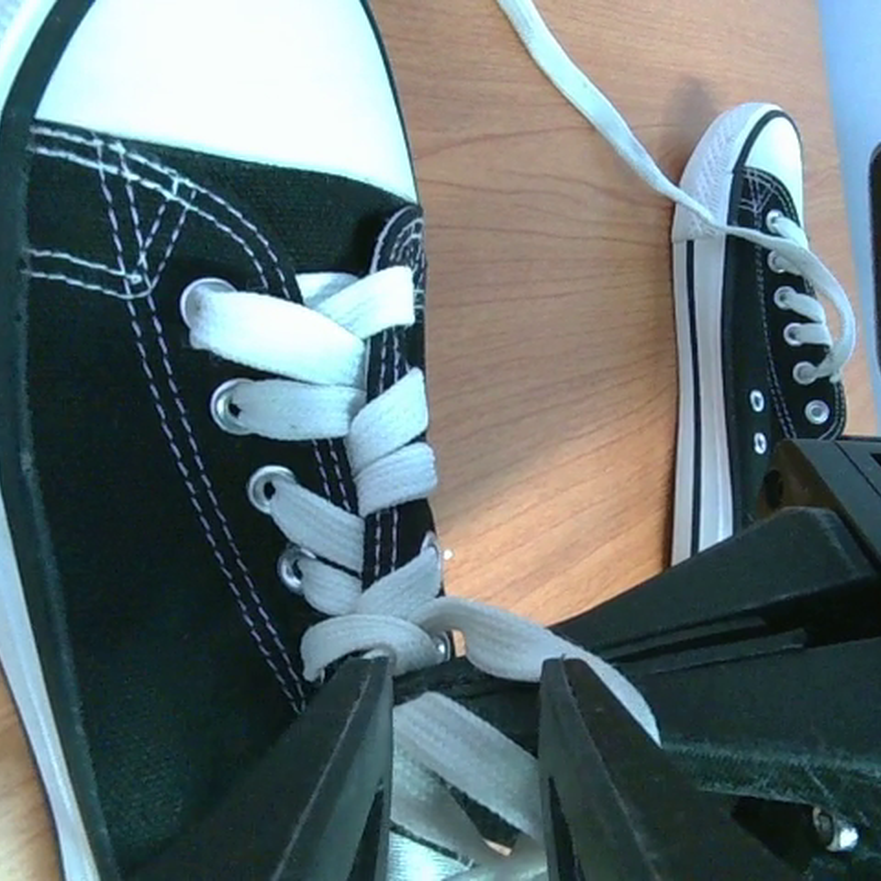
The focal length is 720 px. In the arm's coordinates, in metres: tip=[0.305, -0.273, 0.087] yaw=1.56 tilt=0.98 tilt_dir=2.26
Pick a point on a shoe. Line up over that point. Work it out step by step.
Shoe: pixel (166, 267)
Spot straight below the gripper: (303, 670)
Error right in the picture ≈ -0.026 m
Error up in the picture ≈ 0.064 m
Picture right, in the arm's axes = (cos(yaw), sin(yaw)) = (cos(1.56), sin(1.56)) = (0.011, 1.000)
Picture up, in the arm's axes = (-sin(yaw), cos(yaw)) = (-1.000, 0.011)
Move = error right · picture right + error up · picture up = -0.026 · (0.011, 1.000) + 0.064 · (-1.000, 0.011) = (-0.064, -0.025) m
New position = tip + move = (0.305, -0.273) + (-0.064, -0.025) = (0.241, -0.298) m
Distance to move = √((-0.064)² + (-0.025)²) = 0.069 m
Lined up before the move (within 0.02 m)? 0.069 ≥ 0.02, so no
